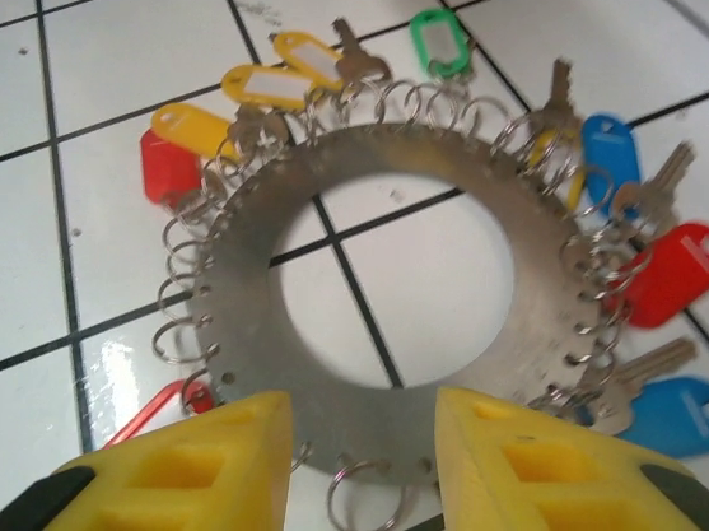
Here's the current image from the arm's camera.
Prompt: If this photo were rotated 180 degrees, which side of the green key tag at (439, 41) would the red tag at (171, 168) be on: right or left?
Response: Right.

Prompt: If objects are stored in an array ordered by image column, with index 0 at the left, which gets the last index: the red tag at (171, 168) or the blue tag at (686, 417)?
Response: The blue tag.

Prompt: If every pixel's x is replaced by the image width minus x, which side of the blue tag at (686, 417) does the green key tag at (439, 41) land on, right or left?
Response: Right.

